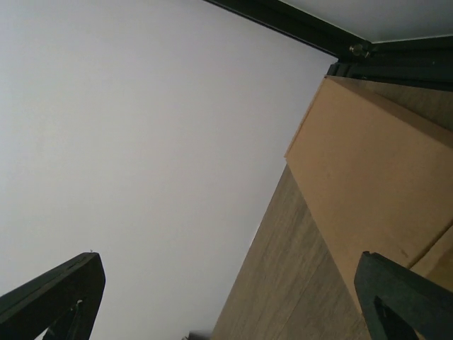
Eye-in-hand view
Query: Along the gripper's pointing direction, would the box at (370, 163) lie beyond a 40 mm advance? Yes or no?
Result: Yes
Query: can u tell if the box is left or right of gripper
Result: Right
